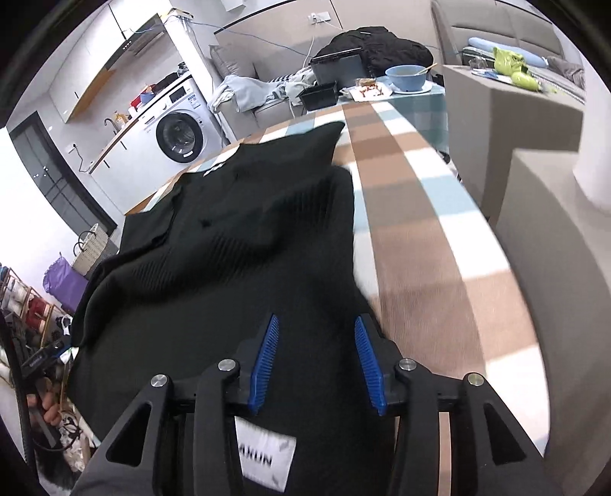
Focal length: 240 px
Input: How far away does the spot at pixel x=173, y=169 sit from the point where this was shot?
Output: About 191cm from the camera.
Input: I'd like to know which is nearer the camera: the dark box at x=319, y=97 or the desk at x=420, y=228.
Output: Closer: the desk
Input: how far away is the spot at pixel x=295, y=322 from the camera in this shot
Output: 17cm, roughly.
Input: Can you estimate how far the blue bowl at x=406, y=76 is from the spot at pixel x=173, y=169?
Output: I'd say 220cm.
Input: Looking from the camera, how much further away is the blue bowl at x=406, y=76 than the spot at pixel x=364, y=102?
Output: The gap is 18cm.
Input: Which has the lower depth value, the spot at pixel x=388, y=314 or the spot at pixel x=426, y=241?
Output: Pretty sure it's the spot at pixel x=388, y=314.
